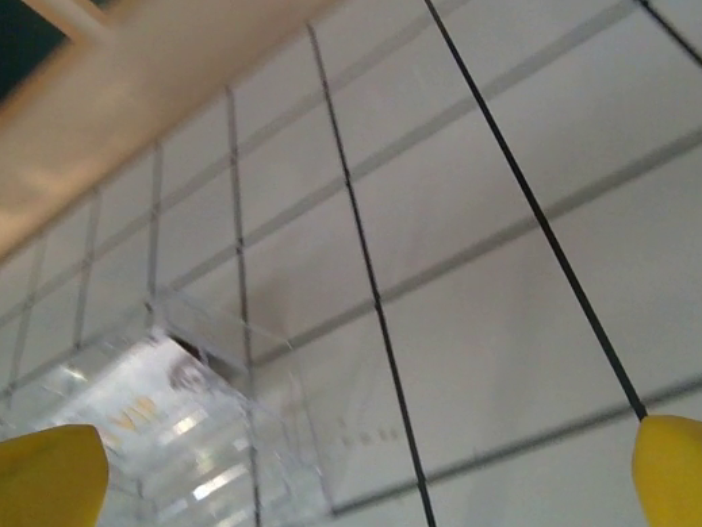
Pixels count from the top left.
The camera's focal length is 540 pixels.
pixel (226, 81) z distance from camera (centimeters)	52.5
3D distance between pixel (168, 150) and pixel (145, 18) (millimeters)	123
